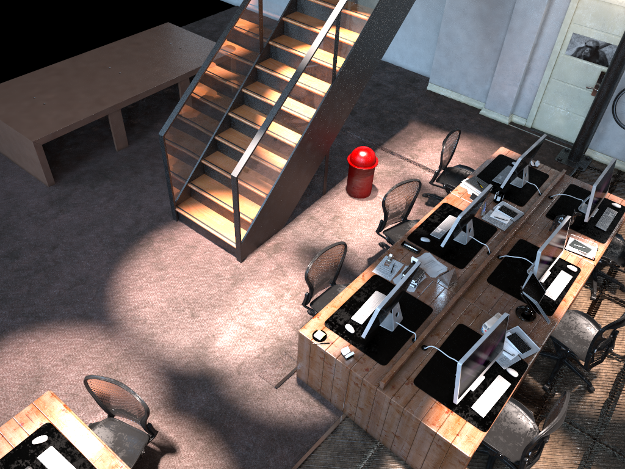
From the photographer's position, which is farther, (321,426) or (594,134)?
(594,134)

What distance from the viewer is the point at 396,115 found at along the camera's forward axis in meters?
9.10

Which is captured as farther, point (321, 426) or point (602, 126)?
point (602, 126)

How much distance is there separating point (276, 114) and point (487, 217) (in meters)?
2.65

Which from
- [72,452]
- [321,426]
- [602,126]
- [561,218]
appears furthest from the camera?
[602,126]

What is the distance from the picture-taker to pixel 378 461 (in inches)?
189

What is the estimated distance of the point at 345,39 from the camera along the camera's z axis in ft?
20.0

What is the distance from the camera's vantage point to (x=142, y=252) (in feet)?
21.3

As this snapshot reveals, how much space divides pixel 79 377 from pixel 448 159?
5065 mm

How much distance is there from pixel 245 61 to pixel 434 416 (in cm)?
462

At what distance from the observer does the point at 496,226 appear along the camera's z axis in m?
6.05

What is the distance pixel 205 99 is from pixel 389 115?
3745 mm

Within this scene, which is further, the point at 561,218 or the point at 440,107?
the point at 440,107

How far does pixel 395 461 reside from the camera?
15.8 ft

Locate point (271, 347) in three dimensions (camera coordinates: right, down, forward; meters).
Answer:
(-0.43, 1.17, 5.61)

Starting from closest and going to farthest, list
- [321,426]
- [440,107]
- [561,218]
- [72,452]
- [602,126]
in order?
[72,452]
[321,426]
[561,218]
[602,126]
[440,107]

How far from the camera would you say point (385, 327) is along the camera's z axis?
4936mm

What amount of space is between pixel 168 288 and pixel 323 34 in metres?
3.25

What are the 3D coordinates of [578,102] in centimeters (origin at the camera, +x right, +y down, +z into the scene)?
(411, -204, 835)

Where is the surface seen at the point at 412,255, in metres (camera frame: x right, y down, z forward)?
(1.04, 0.22, 5.65)

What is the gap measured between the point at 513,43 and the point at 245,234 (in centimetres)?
529

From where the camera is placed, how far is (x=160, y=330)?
18.7ft

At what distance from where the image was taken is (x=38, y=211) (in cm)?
694
